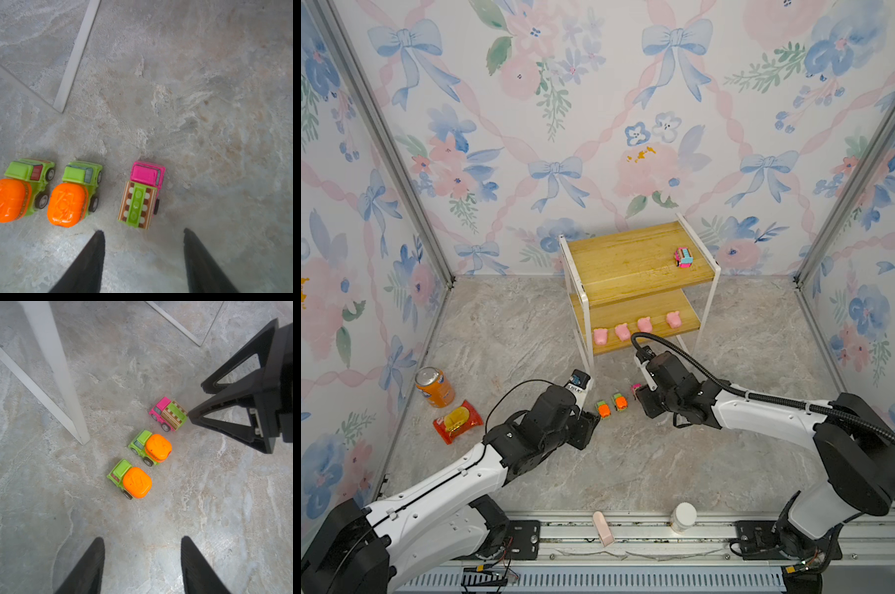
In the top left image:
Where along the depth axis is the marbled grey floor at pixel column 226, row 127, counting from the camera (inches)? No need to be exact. It's about 7 inches away.
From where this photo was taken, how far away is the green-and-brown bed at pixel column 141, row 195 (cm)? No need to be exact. I'd say 12 centimetres.
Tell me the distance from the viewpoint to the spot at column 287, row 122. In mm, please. Its depth is about 170 millimetres.
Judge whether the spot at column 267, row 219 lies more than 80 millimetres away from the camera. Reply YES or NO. YES
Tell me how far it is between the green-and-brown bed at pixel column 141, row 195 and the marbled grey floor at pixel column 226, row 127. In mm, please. That's roughly 110 millimetres.
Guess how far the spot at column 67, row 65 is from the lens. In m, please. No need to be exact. I'd estimate 0.18 metres.
